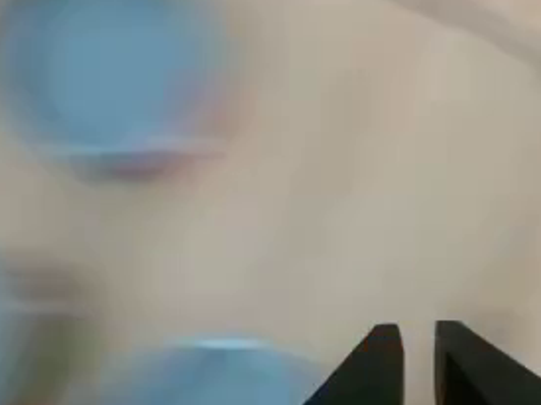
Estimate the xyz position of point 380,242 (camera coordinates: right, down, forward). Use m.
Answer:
(0.043, 0.016, 0.242)

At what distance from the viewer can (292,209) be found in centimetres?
25.2

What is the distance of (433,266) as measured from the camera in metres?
0.24

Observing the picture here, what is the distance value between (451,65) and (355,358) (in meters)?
0.20

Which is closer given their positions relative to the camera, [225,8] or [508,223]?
[508,223]

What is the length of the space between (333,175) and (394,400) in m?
0.18

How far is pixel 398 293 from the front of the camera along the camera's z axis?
0.24 m

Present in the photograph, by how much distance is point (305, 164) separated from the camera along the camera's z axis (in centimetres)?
25.4

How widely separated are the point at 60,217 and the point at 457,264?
0.510ft

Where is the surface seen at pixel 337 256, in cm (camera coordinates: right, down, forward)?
(2.6, 2.1, 24.4)

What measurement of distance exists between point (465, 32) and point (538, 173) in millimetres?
67

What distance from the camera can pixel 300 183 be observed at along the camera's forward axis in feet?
0.83

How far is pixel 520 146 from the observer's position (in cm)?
25.4

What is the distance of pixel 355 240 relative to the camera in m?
0.24

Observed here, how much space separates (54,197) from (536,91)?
201mm

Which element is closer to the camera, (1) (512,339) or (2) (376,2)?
(1) (512,339)

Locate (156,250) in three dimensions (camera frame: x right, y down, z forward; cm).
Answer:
(-4.3, 1.9, 25.4)

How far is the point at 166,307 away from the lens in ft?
0.81

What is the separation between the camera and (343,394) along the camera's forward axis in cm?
7.5

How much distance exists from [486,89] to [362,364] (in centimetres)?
20.0
